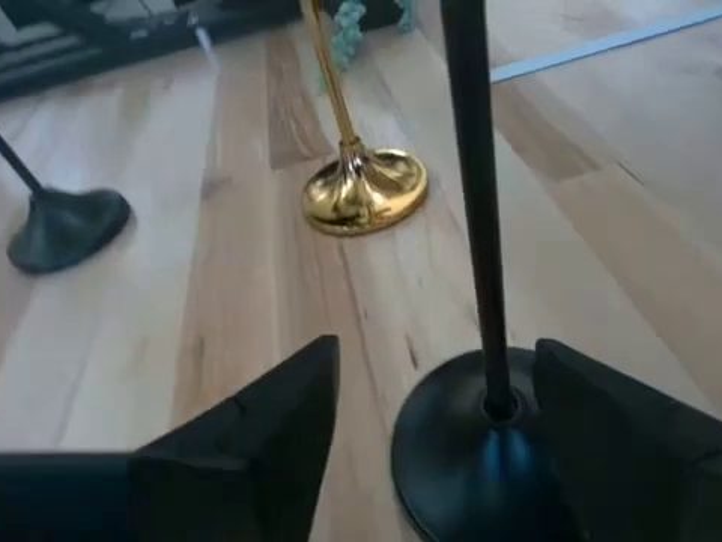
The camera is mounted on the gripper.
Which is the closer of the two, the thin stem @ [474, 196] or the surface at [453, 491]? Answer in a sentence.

The nearer to the camera, of the thin stem @ [474, 196] and the surface at [453, 491], is the thin stem @ [474, 196].

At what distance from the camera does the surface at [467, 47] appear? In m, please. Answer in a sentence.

Looking through the camera, the surface at [467, 47] is about 0.062 meters away.

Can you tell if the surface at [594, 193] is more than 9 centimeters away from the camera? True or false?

True.

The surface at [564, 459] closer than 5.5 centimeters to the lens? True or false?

False.

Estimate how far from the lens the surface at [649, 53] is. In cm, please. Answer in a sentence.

In camera coordinates, the surface at [649, 53] has a depth of 28.4 centimeters.

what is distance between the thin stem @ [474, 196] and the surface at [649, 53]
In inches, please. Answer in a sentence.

Measured in 3D, the distance from the thin stem @ [474, 196] to the surface at [649, 53] is 11.3 inches.

